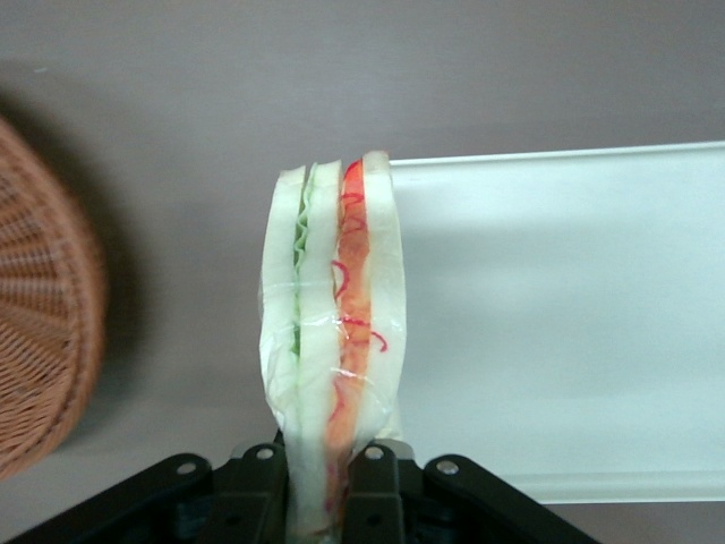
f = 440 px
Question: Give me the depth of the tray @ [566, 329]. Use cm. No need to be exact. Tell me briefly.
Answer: The range from the camera to the tray @ [566, 329] is 31 centimeters.

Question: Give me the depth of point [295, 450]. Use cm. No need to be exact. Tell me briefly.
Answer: The range from the camera to point [295, 450] is 12 centimeters.

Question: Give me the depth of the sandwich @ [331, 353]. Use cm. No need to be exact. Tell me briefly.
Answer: The range from the camera to the sandwich @ [331, 353] is 12 centimeters.

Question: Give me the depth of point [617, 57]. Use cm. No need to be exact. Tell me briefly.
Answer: The range from the camera to point [617, 57] is 27 centimeters.

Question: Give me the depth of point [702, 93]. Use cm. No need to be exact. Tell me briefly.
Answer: The range from the camera to point [702, 93] is 27 centimeters.

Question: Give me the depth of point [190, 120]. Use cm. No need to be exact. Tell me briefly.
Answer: The range from the camera to point [190, 120] is 29 centimeters.

